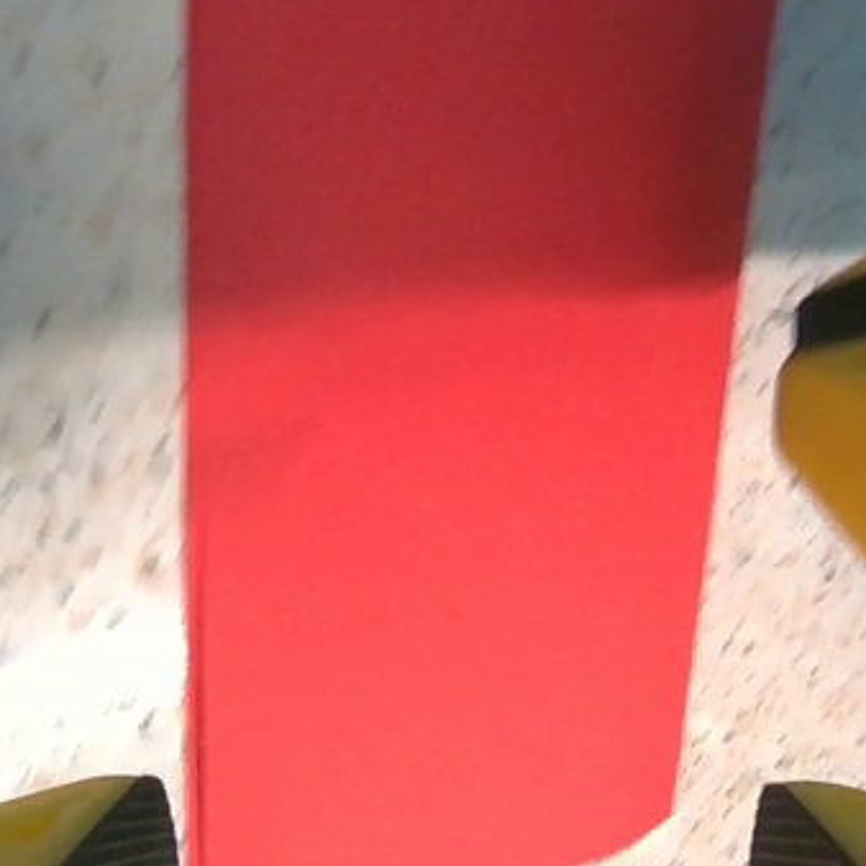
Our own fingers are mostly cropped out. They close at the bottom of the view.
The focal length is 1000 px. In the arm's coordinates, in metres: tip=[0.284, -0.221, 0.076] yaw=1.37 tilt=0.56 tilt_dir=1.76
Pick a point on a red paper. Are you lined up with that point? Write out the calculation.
Red paper: pixel (477, 62)
Going straight down, the gripper lands at: (235, 586)
Error right in the image ≈ 0.040 m
Error up in the image ≈ 0.075 m
Image right, in the arm's axes = (cos(yaw), sin(yaw)) = (cos(1.37), sin(1.37)) = (0.199, 0.980)
Image up, in the arm's axes = (-sin(yaw), cos(yaw)) = (-0.980, 0.199)
Move = error right × image right + error up × image up = 0.040 × (0.199, 0.980) + 0.075 × (-0.980, 0.199) = (-0.066, 0.054) m
Goal = tip + move = (0.284, -0.221) + (-0.066, 0.054) = (0.218, -0.167) m
Length of the move = √((-0.066)² + 0.054²) = 0.085 m
Lined up (within 0.02 m)? 0.085 ≥ 0.02, so no
